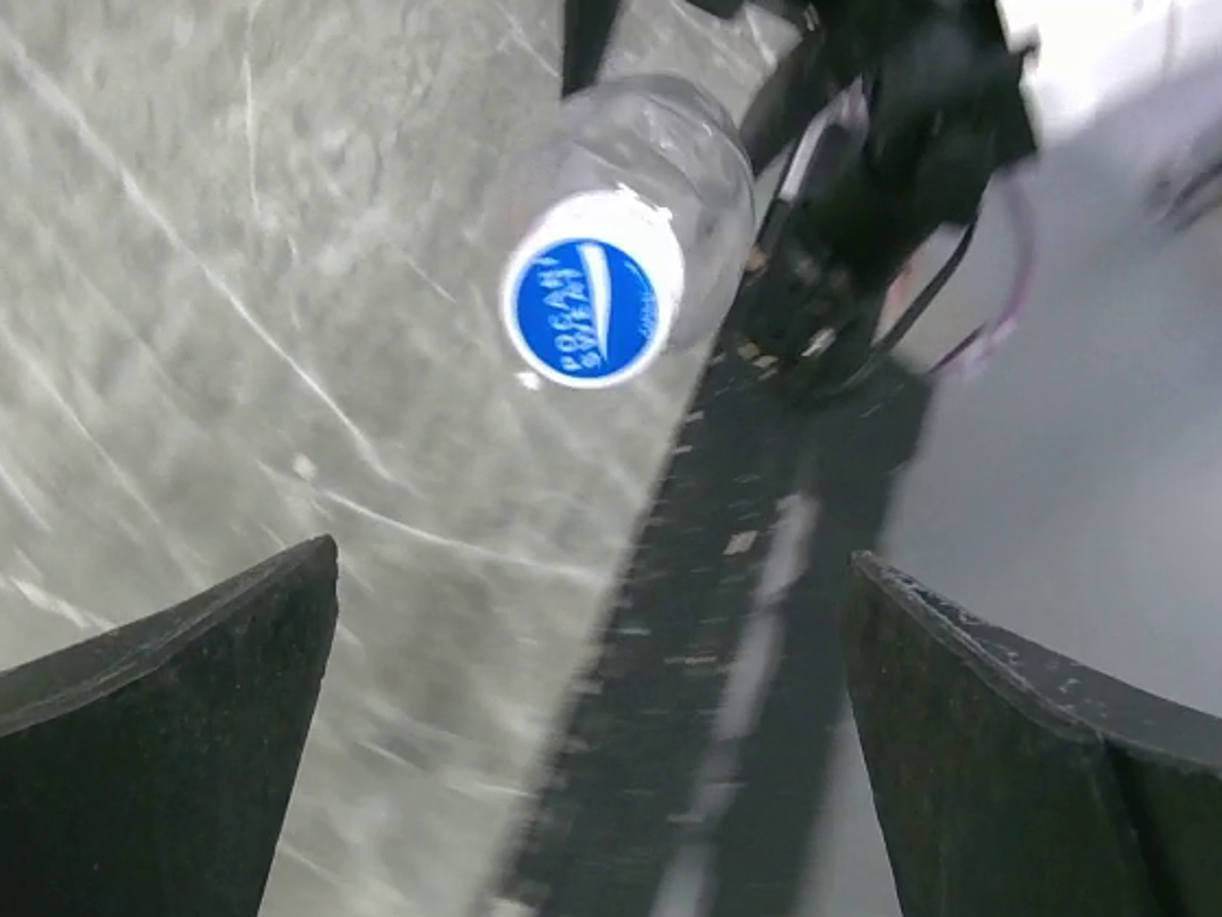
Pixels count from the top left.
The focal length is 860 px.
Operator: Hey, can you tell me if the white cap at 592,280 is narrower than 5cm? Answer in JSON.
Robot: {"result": true}
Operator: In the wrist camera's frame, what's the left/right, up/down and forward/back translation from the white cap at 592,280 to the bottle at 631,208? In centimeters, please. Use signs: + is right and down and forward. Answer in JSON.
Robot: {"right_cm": 0.7, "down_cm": -1.3, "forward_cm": 0.3}
